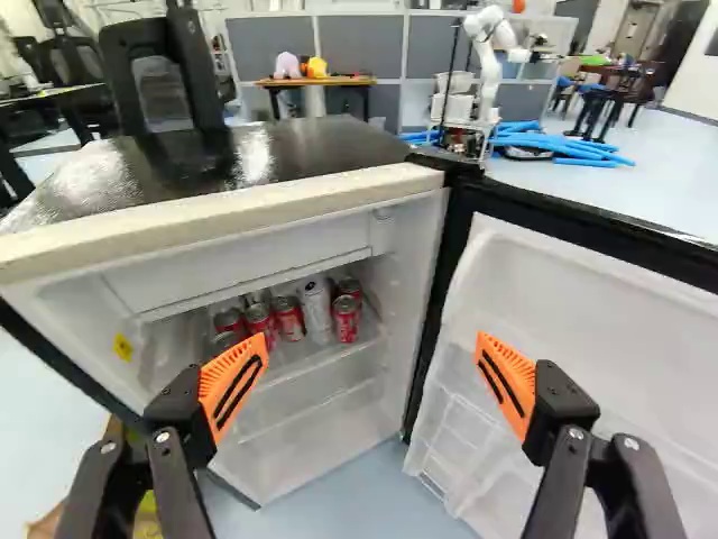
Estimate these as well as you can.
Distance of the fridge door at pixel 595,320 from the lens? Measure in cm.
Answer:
roughly 26.4 centimeters
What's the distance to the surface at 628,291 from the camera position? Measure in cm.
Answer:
roughly 23.5 centimeters
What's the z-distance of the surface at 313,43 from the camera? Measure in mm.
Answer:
roughly 2295 millimeters
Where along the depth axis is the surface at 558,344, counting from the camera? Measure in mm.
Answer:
roughly 298 millimeters
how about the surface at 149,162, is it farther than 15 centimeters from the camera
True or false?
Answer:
true
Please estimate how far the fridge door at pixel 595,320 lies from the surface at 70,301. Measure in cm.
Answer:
roughly 50.3 centimeters
